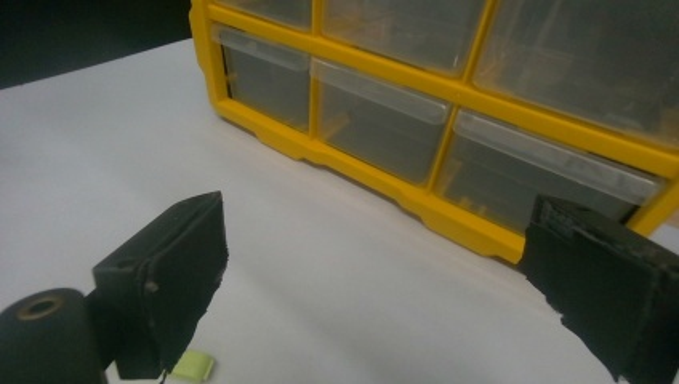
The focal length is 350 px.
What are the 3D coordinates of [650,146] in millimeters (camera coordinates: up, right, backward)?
(24, 164, -182)

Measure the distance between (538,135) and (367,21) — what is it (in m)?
0.14

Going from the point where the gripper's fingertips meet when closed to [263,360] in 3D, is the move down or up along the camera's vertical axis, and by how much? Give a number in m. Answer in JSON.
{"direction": "down", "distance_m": 0.093}

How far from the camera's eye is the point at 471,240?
26.9 cm

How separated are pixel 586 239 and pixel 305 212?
0.784ft

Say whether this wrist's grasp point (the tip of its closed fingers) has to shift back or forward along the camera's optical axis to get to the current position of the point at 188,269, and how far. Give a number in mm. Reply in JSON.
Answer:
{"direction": "back", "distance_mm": 40}

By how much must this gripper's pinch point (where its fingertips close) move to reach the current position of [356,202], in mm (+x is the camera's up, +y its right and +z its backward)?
(-3, 6, -197)

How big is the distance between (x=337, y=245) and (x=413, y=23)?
0.545ft

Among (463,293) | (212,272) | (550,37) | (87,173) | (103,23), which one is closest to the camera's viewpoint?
(212,272)

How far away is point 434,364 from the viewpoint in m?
0.21

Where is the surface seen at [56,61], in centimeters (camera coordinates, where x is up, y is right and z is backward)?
(17.1, -37.1, -45.5)

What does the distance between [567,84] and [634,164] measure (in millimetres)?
56

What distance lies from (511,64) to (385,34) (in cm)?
8.5

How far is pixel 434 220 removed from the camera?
28.1 cm

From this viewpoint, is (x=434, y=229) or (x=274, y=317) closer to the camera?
(x=274, y=317)

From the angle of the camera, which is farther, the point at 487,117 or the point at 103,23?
the point at 103,23

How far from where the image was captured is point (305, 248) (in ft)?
0.88

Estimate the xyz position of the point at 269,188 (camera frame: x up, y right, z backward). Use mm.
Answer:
(3, -62, -315)

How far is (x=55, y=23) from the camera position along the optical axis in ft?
1.43

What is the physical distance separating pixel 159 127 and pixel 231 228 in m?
0.17

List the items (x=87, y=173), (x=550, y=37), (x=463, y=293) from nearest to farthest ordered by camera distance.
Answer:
1. (x=550, y=37)
2. (x=463, y=293)
3. (x=87, y=173)

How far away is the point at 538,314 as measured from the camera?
0.24 metres

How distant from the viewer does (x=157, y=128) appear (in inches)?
14.59

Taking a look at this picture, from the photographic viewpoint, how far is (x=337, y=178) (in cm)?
33.2

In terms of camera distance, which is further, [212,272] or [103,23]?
[103,23]

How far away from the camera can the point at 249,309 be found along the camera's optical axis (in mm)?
227

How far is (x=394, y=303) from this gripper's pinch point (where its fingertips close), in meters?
0.15
